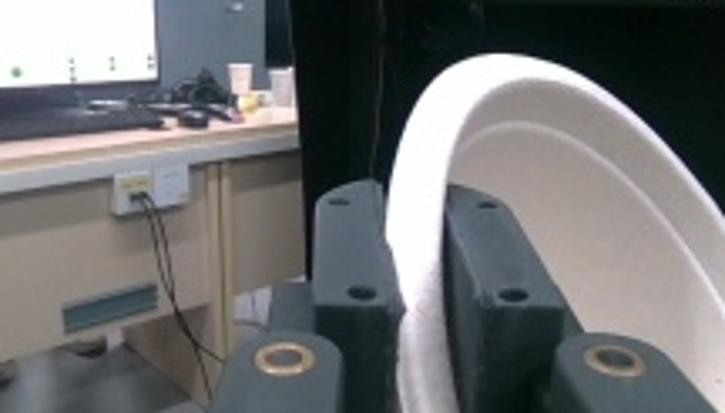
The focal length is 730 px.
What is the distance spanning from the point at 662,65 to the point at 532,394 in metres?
1.160

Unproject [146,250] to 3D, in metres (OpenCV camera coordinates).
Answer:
(-0.473, 0.095, 1.572)

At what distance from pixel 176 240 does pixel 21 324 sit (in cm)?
36.0

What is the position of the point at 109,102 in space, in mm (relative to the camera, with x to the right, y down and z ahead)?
(-640, -262, 1811)

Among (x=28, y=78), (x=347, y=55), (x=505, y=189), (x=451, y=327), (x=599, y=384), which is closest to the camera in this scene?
(x=599, y=384)

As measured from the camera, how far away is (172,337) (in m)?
1.908

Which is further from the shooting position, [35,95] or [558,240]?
[35,95]

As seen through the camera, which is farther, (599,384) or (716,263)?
(716,263)

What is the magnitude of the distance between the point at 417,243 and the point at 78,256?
150.7 centimetres

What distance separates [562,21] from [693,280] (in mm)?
1136

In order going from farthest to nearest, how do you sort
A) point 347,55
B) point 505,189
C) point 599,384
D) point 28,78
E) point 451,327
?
point 28,78, point 347,55, point 505,189, point 451,327, point 599,384

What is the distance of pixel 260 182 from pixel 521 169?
1554 millimetres

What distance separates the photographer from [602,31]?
1196 mm

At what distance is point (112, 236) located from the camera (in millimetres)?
1515

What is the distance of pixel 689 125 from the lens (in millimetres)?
1113

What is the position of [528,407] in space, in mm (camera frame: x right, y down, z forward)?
(18, 22, 81)

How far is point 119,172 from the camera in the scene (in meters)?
1.476

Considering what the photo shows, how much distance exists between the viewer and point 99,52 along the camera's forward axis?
69.61 inches

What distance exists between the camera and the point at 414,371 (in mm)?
86

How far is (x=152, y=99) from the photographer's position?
1860 millimetres

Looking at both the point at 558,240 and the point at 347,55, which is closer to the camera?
the point at 558,240

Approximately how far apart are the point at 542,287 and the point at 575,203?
0.393ft

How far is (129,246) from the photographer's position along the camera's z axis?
1.547 meters
